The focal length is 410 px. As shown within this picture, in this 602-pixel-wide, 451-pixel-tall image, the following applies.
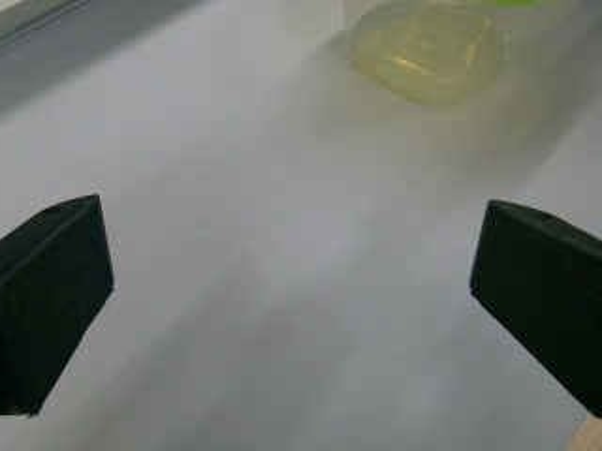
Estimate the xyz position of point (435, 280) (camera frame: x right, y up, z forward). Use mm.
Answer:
(45, -19, 141)

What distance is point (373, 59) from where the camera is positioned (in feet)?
0.631

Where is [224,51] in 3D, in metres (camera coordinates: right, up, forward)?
(-0.036, 0.082, 0.189)

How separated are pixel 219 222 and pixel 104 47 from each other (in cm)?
11.3

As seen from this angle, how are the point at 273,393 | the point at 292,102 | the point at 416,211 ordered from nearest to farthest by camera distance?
the point at 273,393 < the point at 416,211 < the point at 292,102

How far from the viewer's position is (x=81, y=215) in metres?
0.079

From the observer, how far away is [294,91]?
0.590 feet

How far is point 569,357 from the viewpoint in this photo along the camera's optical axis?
76 millimetres

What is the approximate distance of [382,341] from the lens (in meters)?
0.130

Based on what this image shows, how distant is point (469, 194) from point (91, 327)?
0.142m

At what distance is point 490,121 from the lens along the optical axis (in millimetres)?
178

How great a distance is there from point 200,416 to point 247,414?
1.4 cm

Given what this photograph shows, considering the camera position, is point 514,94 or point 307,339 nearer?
point 307,339

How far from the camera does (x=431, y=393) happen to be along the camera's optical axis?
12.4 centimetres

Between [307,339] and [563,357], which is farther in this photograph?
[307,339]

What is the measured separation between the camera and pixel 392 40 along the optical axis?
19.9 centimetres

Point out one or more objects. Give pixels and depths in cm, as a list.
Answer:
- tub [431,46]: 19.8 cm

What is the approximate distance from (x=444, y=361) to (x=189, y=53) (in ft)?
0.545
